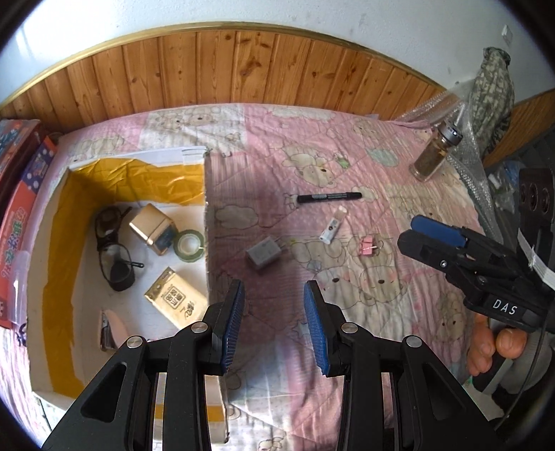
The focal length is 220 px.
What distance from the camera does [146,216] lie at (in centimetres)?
25.9

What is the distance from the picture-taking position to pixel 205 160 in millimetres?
233

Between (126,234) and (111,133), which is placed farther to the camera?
(111,133)

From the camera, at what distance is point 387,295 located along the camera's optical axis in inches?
12.42

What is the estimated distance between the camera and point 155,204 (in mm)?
316

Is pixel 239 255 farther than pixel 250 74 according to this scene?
No

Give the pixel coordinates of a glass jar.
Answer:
(435,156)

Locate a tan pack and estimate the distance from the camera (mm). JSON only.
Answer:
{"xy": [178, 302], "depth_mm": 233}

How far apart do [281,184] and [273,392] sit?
334 millimetres

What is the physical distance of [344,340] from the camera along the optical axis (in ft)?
0.236

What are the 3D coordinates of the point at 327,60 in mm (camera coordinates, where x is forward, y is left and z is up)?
(445, -135, 433)

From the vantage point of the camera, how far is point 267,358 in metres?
0.242

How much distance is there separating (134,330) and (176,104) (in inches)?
20.96

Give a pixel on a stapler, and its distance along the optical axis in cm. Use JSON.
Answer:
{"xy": [107, 326], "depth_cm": 19.6}

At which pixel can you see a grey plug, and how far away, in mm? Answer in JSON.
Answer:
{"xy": [264, 254], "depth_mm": 296}

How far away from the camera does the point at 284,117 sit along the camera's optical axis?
0.512 meters

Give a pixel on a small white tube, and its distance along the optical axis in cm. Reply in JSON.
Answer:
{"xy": [333, 231], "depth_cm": 35.0}

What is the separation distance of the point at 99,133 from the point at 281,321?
59.5 centimetres

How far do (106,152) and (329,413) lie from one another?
63.6 cm

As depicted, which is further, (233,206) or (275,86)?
(275,86)

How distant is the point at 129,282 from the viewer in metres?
0.245

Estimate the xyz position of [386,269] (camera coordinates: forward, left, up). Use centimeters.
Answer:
(34.0, -18.8, -7.5)

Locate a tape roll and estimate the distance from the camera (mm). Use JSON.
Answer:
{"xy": [191, 245], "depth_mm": 293}
